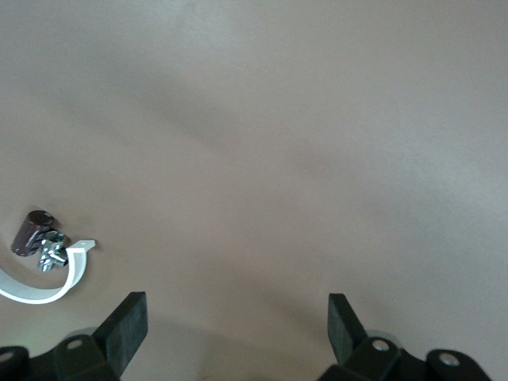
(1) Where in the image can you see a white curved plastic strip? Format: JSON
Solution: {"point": [52, 294]}
